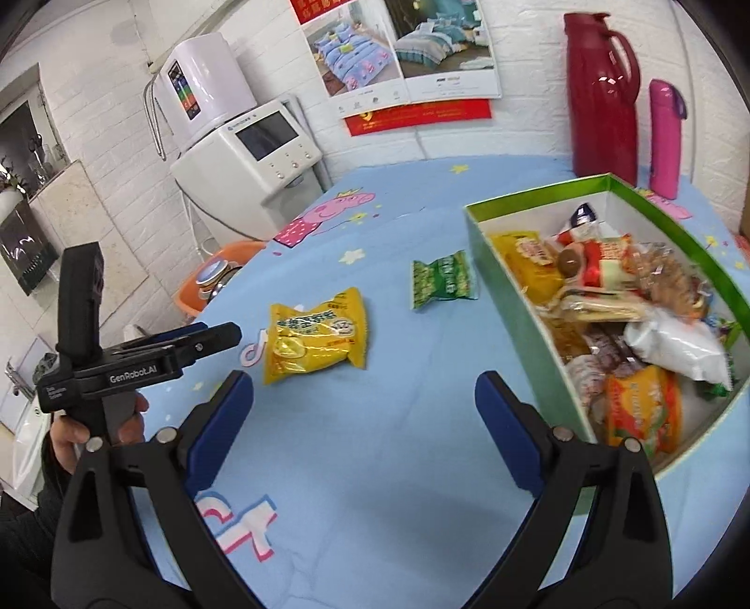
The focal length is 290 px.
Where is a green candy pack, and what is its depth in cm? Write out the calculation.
Pixel: (449, 278)
Edges: (412, 284), (473, 273)
Span in the image = √((473 − 412)² + (284 − 273)²) = 62 px
Real span ≈ 6.4 cm
Distance = focal length × real span / span in the image = 290 × 6.4 / 62 = 29.9 cm
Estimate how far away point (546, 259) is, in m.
0.21
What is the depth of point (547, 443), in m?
0.06
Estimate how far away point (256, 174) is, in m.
0.60
